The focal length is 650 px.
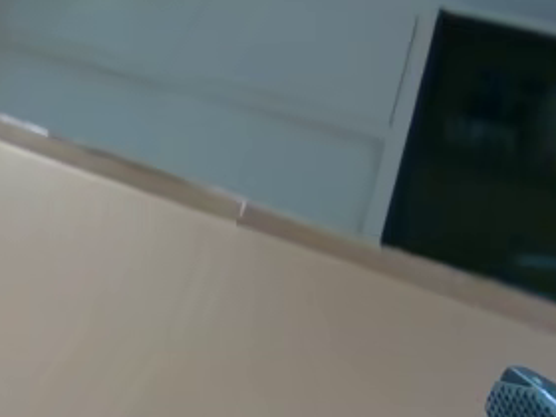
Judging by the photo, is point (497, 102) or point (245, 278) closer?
point (245, 278)

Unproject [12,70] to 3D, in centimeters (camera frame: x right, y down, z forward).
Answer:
(-122.1, -63.7, 279.7)

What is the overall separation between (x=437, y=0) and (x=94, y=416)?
100.99 inches

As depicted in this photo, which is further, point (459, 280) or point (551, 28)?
point (551, 28)

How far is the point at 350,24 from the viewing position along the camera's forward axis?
2915 millimetres

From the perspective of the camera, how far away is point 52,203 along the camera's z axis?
80.9cm

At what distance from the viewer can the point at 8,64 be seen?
280.4 cm

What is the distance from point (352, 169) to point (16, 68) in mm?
1573

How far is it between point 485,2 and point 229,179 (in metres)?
1.292

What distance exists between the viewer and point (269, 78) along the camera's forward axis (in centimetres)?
284.2

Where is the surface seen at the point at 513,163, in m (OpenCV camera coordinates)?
(0.885, -0.177, 2.675)

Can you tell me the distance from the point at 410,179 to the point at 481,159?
0.284 meters

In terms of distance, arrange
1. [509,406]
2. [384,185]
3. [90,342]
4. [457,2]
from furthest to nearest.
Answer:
[457,2] > [384,185] > [90,342] > [509,406]

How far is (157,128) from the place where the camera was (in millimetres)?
2765

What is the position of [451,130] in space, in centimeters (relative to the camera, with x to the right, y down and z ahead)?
(67.0, -31.5, 270.8)

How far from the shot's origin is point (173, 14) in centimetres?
290.1

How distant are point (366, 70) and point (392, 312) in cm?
216.8

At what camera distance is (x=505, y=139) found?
269.7 centimetres

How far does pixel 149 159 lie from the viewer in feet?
8.966

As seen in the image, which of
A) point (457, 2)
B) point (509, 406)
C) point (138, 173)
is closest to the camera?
point (509, 406)

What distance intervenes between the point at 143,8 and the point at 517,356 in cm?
250.2

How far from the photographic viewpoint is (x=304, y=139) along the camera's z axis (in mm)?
2780

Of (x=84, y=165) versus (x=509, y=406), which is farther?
(x=84, y=165)
